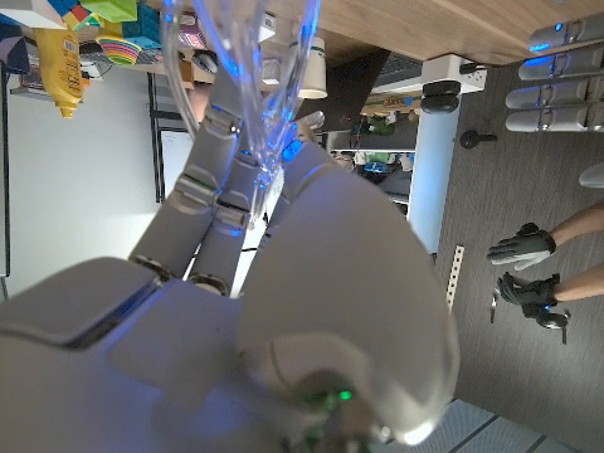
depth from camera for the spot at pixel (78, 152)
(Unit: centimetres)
167.6 centimetres

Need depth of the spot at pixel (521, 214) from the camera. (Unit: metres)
1.347 metres

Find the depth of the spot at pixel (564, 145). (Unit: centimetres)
122.2 centimetres

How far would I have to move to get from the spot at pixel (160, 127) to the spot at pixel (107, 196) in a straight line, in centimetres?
54.5 centimetres

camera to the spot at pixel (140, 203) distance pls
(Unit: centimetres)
187.1 centimetres

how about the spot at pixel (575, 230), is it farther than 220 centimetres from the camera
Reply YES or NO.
NO

